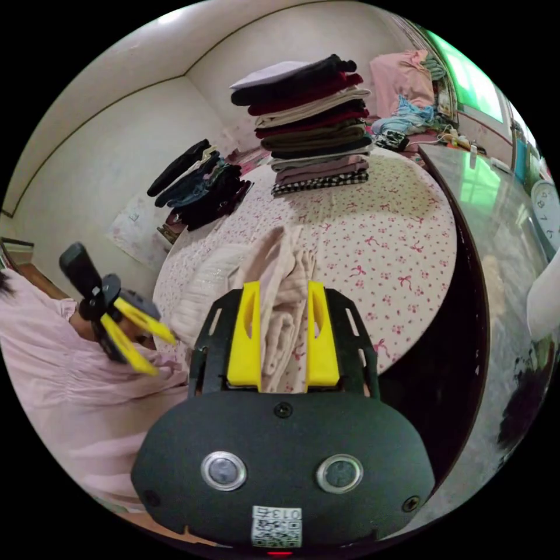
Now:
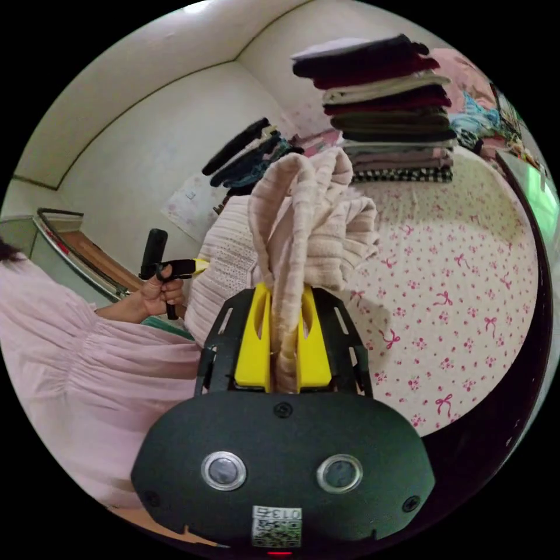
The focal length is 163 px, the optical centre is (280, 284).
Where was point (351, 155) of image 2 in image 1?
[279, 170]
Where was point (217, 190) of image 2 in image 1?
[161, 210]
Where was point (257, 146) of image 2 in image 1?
[198, 167]
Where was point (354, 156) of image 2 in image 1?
[282, 171]
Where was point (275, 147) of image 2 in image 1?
[215, 167]
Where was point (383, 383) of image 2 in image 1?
hidden
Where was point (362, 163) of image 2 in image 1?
[289, 176]
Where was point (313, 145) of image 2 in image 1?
[252, 159]
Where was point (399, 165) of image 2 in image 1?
[321, 174]
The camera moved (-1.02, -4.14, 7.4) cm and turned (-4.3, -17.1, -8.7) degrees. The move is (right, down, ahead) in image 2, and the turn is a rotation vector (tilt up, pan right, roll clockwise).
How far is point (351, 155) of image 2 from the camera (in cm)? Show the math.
Match in image 1: (279, 170)
Lens distortion: too large to triangulate
Depth ~ 40.5 cm
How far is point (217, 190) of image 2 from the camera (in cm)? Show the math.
Match in image 1: (161, 210)
Lens distortion: too large to triangulate
Depth ~ 196.8 cm
